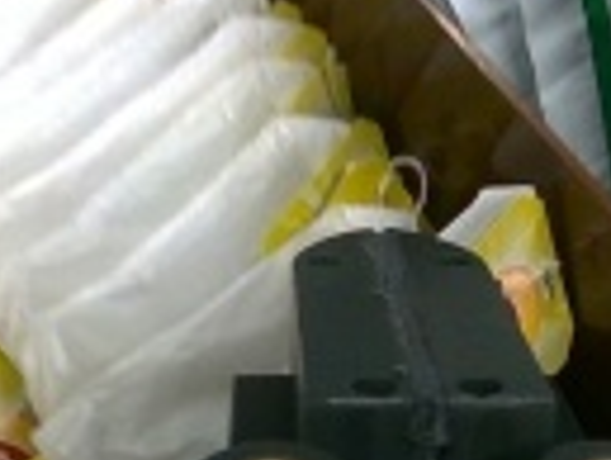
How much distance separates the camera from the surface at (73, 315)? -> 0.122 m
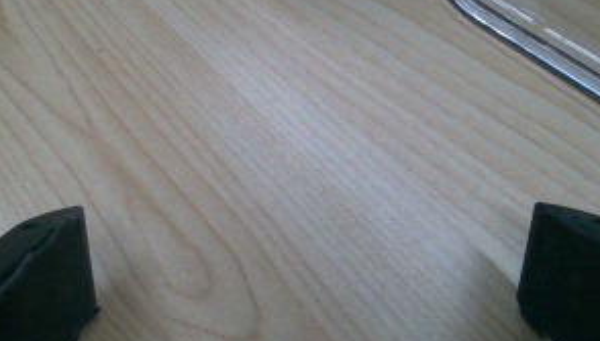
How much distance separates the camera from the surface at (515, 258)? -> 0.104 m
